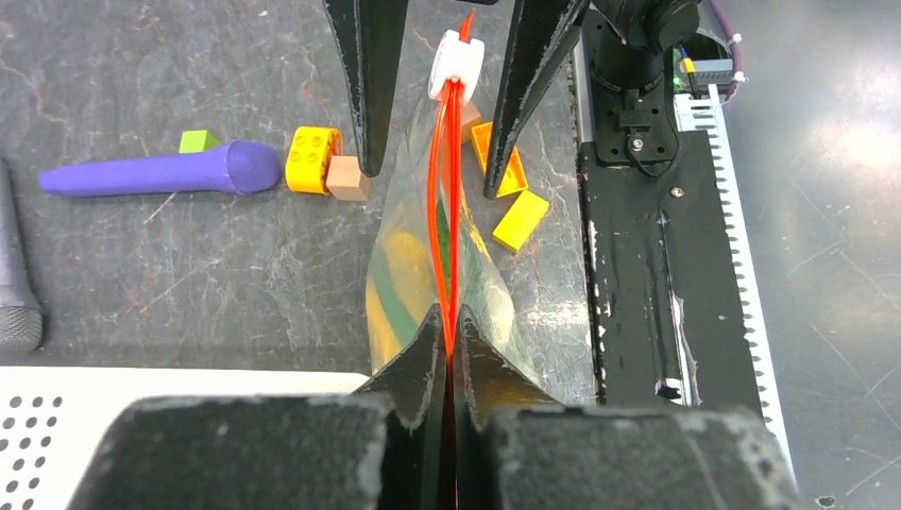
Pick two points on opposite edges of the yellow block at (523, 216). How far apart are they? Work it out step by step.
Actual span: about 5.3 cm
Edges: (503, 245), (538, 197)
Span in the image = sqrt((538 - 503)^2 + (245 - 197)^2) = 59 px
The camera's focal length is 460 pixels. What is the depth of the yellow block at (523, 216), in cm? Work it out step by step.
Distance from the camera = focal length * actual span / span in the image = 460 * 5.3 / 59 = 41.3 cm
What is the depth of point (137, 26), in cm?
52.1
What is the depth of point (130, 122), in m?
0.477
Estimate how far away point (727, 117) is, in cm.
41.4
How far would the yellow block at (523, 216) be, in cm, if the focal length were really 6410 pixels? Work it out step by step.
Distance from the camera = focal length * actual span / span in the image = 6410 * 5.3 / 59 = 575.8 cm
